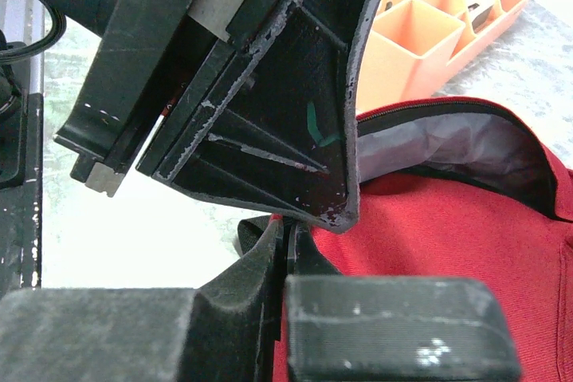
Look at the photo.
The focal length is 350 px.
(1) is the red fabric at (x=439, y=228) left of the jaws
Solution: nope
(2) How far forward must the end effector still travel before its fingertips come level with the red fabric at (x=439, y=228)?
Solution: 0.050 m
